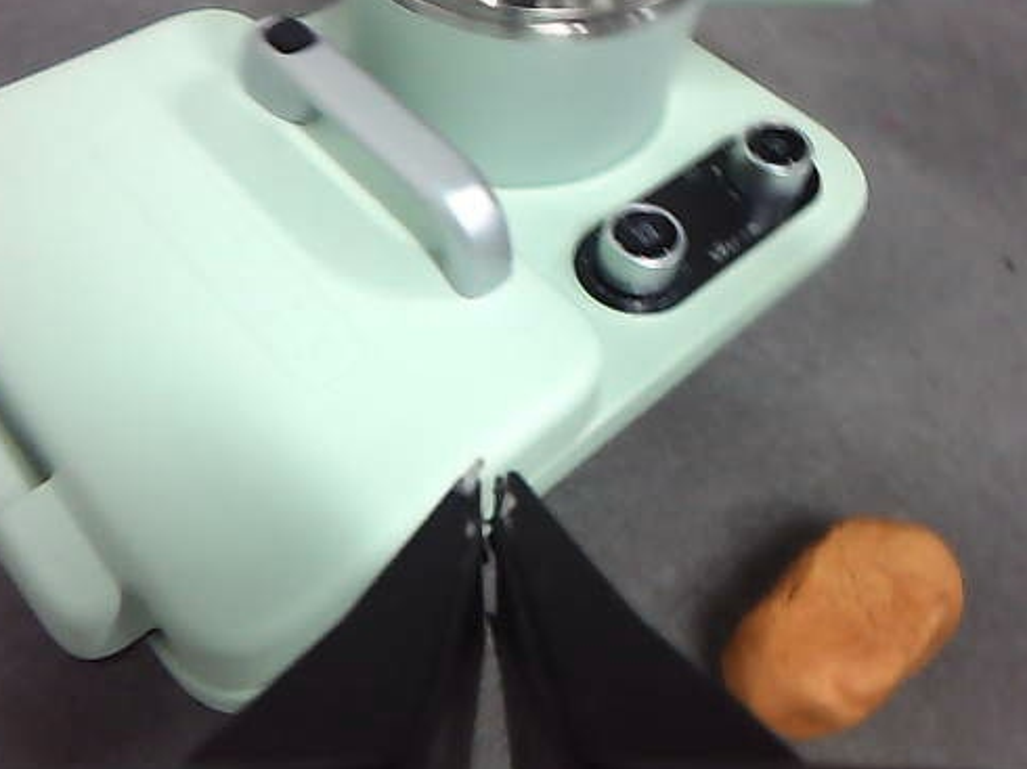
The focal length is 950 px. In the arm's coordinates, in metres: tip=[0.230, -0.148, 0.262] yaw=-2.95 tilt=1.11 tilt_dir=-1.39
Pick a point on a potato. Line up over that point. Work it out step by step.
Potato: at (847, 621)
Where the gripper would land: below the image
Gap right in the image ≈ 0.119 m
Gap up in the image ≈ 0.071 m
Image right, in the arm's axes = (cos(yaw), sin(yaw)) = (cos(-2.95), sin(-2.95)) = (-0.982, -0.190)
Image up, in the arm's axes = (-sin(yaw), cos(yaw)) = (0.190, -0.982)
Move = gap right × image right + gap up × image up = 0.119 × (-0.982, -0.190) + 0.071 × (0.190, -0.982) = (-0.103, -0.092) m
Goal = tip + move = (0.230, -0.148) + (-0.103, -0.092) = (0.127, -0.240) m
Distance to move = √((-0.103)² + (-0.092)²) = 0.138 m
Lined up to begin with (within 0.02 m)? 0.138 ≥ 0.02, so no
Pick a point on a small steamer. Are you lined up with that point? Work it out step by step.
Small steamer: at (525, 49)
Where the gripper would land: below the image
Gap right in the image ≈ 0.013 m
Gap up in the image ≈ 0.237 m
Image right, in the arm's axes = (cos(yaw), sin(yaw)) = (cos(-2.95), sin(-2.95)) = (-0.982, -0.190)
Image up, in the arm's axes = (-sin(yaw), cos(yaw)) = (0.190, -0.982)
Move = gap right × image right + gap up × image up = 0.013 × (-0.982, -0.190) + 0.237 × (0.190, -0.982) = (0.032, -0.235) m
Goal = tip + move = (0.230, -0.148) + (0.032, -0.235) = (0.262, -0.383) m
Distance to move = √(0.032² + (-0.235)²) = 0.237 m
Lined up (within 0.02 m)? 0.237 ≥ 0.02, so no
